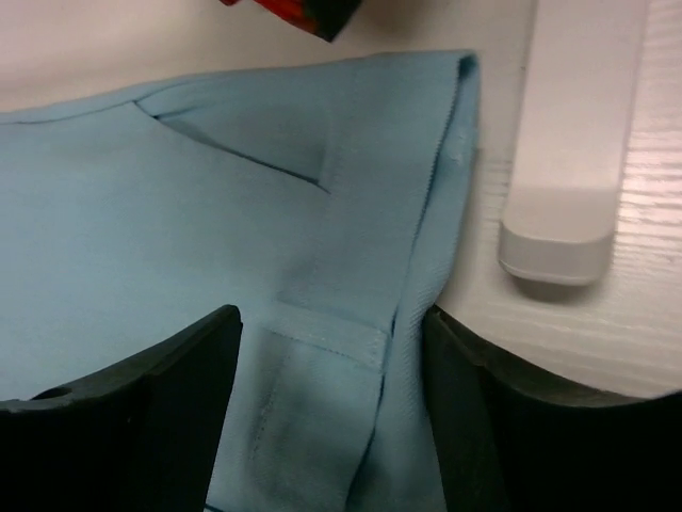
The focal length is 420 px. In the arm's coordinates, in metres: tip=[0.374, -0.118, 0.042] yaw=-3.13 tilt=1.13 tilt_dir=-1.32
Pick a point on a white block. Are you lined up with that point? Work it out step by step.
White block: at (570, 139)
Spot straight below the gripper: (336, 314)
Error right in the image ~ 0.082 m
Error up in the image ~ 0.047 m
Image right, in the arm's axes = (cos(yaw), sin(yaw)) = (cos(-3.13), sin(-3.13)) = (-1.000, -0.012)
Image up, in the arm's axes = (-sin(yaw), cos(yaw)) = (0.012, -1.000)
Move = error right * image right + error up * image up = 0.082 * (-1.000, -0.012) + 0.047 * (0.012, -1.000) = (-0.081, -0.048) m
New position = tip + move = (0.374, -0.118) + (-0.081, -0.048) = (0.293, -0.166) m
Length of the move = sqrt((-0.081)**2 + (-0.048)**2) = 0.094 m
Lined up (within 0.02 m)? 0.094 >= 0.02, so no
